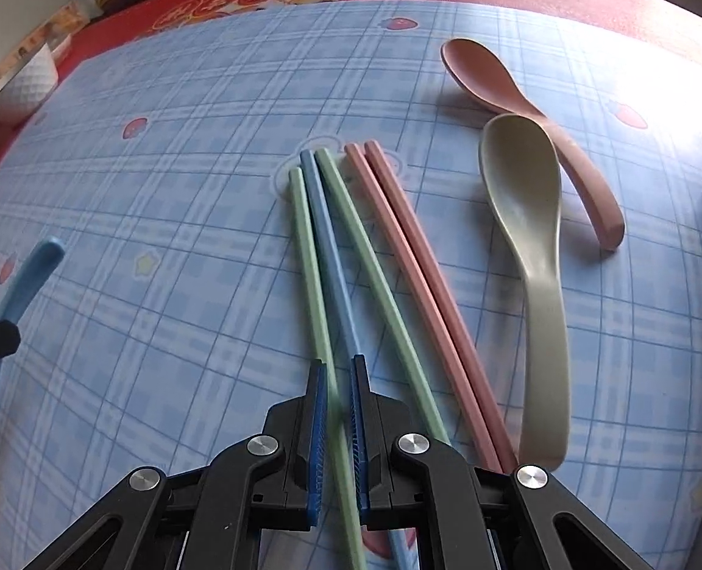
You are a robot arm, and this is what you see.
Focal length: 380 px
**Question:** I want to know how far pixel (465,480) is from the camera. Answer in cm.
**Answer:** 6.8 centimeters

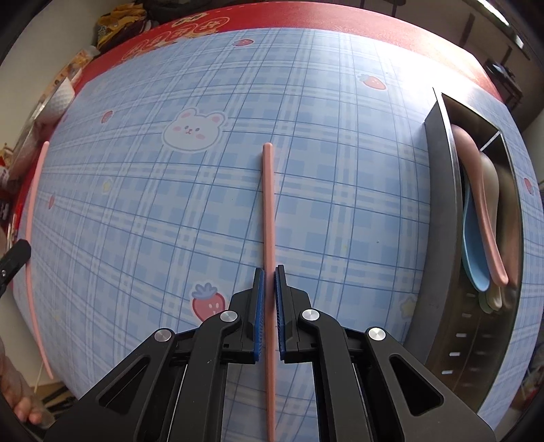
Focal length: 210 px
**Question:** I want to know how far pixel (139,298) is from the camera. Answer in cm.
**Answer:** 13.5 centimeters

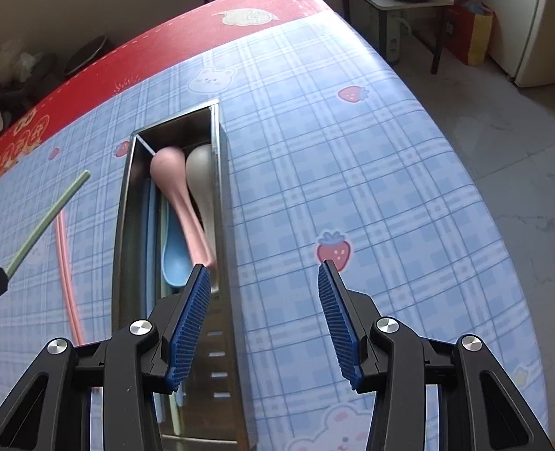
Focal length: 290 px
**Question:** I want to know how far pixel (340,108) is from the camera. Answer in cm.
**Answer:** 25.4 centimeters

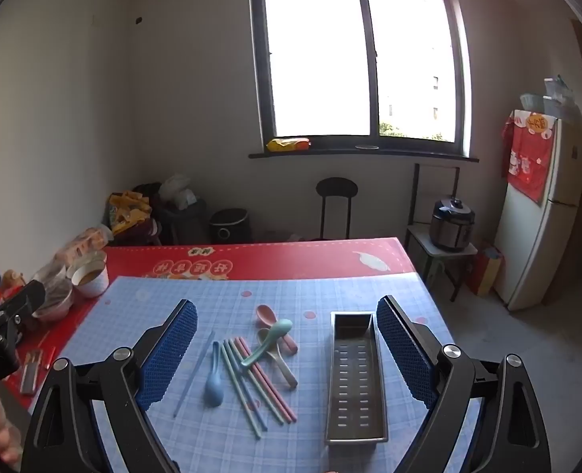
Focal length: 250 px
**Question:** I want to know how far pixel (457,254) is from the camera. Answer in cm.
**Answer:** 120.2 centimeters

